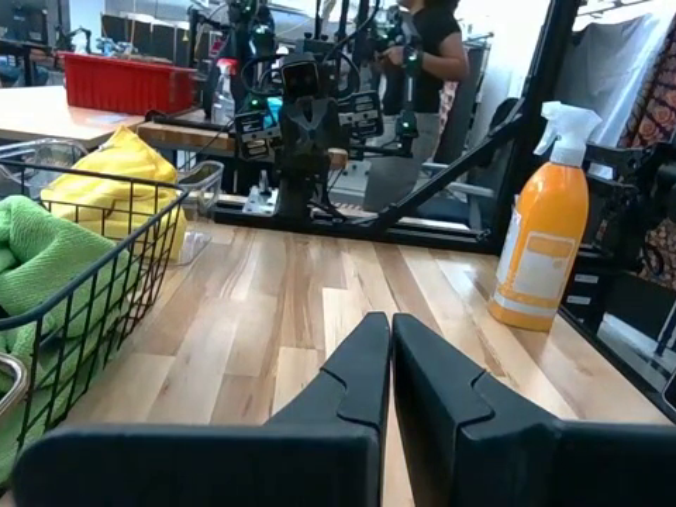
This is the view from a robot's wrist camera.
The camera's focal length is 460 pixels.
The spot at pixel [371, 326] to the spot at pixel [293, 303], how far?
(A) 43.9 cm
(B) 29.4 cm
A
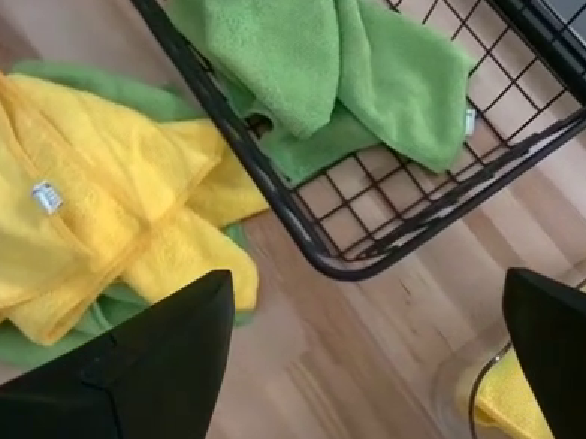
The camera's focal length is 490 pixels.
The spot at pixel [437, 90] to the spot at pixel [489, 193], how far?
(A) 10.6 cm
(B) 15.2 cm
B
